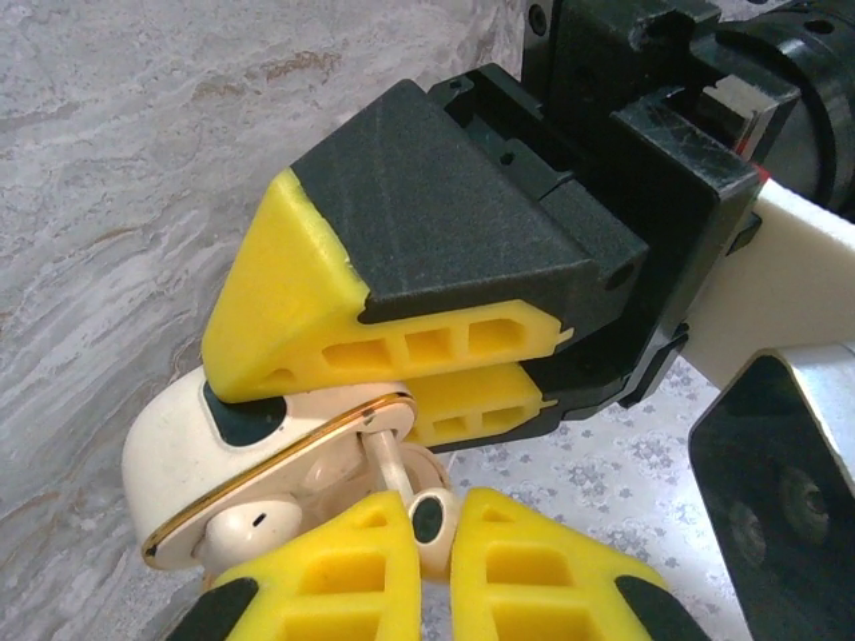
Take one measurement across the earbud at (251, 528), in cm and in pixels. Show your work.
Physical span: about 1.9 cm
Endpoints: (194, 555), (299, 506)
Span in pixels = sqrt((299 - 194)^2 + (555 - 506)^2) = 116 px
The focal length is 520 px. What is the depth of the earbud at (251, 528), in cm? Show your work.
Depth = focal length * physical span / span in pixels = 520 * 1.9 / 116 = 8.5 cm
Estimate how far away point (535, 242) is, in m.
0.080
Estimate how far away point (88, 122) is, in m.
0.232
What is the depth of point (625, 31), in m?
0.080
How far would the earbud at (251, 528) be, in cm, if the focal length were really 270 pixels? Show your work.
Depth = focal length * physical span / span in pixels = 270 * 1.9 / 116 = 4.4 cm
